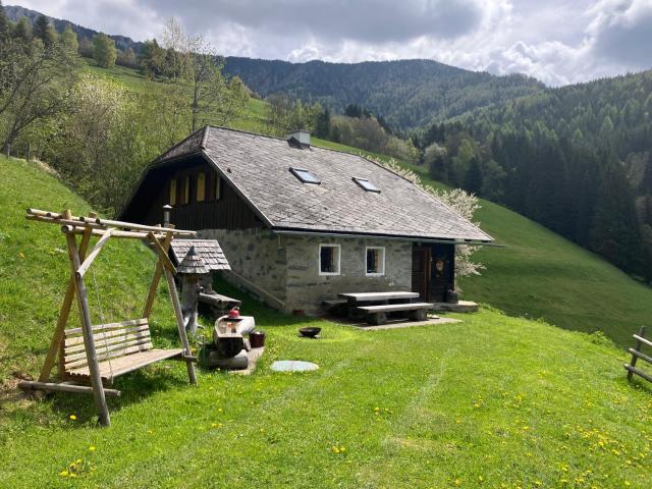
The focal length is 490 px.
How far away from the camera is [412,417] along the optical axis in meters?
6.74

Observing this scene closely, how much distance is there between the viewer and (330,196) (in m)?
17.8

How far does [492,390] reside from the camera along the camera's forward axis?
8.27m

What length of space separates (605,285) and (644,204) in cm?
2613

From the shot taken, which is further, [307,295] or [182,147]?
[182,147]

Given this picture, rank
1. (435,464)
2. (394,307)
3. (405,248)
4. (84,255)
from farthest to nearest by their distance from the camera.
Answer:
(405,248) > (394,307) > (84,255) > (435,464)

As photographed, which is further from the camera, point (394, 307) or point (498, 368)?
point (394, 307)

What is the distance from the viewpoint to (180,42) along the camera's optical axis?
31.8 m

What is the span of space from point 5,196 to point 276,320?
308 inches

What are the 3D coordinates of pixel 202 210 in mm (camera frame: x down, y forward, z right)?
(-1289, 18641, -4676)

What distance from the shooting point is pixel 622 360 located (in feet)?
51.6

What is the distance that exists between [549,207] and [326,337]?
201 ft

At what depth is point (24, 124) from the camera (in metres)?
25.2

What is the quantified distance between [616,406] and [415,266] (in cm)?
1105

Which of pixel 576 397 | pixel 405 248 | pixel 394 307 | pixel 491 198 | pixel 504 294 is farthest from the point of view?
pixel 491 198

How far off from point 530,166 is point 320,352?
70.5 metres

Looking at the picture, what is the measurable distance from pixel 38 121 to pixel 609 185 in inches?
2358

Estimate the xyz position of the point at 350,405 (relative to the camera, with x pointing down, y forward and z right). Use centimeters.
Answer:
(229, 701, 35)

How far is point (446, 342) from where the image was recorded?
40.6 ft

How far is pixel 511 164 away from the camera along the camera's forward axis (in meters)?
78.7

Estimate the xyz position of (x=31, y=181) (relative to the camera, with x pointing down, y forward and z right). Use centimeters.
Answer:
(-208, 1639, -980)

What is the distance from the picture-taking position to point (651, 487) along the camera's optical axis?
5828 millimetres

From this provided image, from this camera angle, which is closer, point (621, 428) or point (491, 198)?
point (621, 428)
